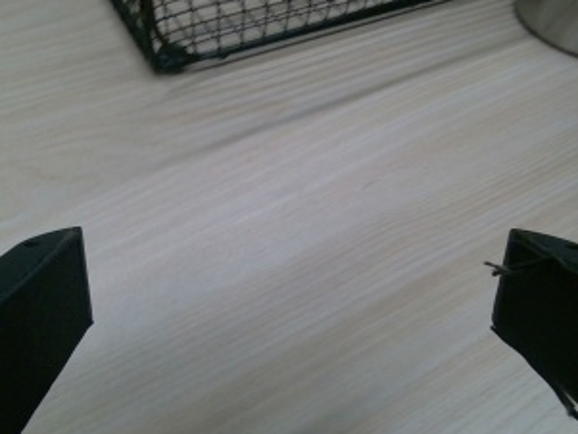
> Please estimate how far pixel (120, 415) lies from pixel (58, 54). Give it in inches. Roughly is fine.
My estimate is 7 inches.
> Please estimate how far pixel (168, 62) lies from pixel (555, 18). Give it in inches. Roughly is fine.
My estimate is 9 inches.
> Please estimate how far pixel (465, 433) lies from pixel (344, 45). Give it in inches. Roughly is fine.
My estimate is 8 inches.
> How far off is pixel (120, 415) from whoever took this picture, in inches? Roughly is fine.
5 inches, roughly.
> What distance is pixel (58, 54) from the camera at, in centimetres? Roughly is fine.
I'd say 21 centimetres.
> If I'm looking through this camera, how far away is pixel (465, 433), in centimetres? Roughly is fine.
It's 13 centimetres away.
